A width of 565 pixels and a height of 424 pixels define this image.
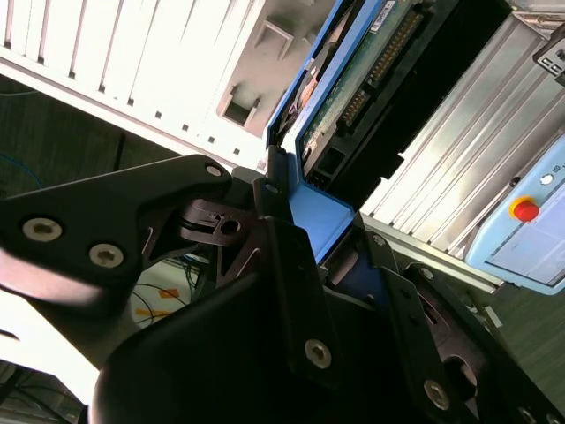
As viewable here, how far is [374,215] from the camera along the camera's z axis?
56.9 centimetres

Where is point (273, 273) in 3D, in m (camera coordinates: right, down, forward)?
(-0.002, 0.015, 0.082)

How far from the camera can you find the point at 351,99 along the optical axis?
0.126 metres

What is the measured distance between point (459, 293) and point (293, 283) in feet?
6.387

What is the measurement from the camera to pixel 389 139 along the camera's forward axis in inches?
4.93

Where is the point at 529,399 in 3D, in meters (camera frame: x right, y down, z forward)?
(0.063, 0.048, 0.088)

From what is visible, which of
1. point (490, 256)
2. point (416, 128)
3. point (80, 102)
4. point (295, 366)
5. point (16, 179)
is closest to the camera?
point (295, 366)

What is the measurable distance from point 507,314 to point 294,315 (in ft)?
7.251

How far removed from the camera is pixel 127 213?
0.261 ft

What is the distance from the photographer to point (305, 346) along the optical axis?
67mm

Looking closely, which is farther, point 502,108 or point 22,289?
point 502,108

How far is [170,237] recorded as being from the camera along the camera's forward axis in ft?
0.361

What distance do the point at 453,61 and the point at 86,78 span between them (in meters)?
0.489

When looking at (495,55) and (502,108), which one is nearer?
(495,55)

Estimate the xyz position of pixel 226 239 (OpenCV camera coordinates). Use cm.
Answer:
(-1.9, 1.0, 11.7)

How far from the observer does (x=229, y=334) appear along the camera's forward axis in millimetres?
69

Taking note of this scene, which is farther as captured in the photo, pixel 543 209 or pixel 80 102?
pixel 543 209

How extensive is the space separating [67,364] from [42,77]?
0.533m

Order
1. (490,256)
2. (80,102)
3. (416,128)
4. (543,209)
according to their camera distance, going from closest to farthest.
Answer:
(416,128) < (80,102) < (543,209) < (490,256)

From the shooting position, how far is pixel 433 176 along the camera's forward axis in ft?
1.745

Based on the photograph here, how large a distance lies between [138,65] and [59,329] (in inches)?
18.47

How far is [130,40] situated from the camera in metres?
0.440

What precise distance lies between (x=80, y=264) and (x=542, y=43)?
56.6 cm
